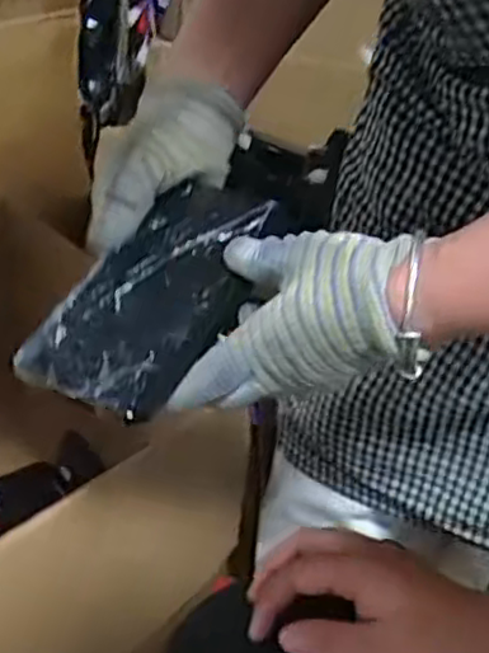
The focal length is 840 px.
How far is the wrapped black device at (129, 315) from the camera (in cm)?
47.4
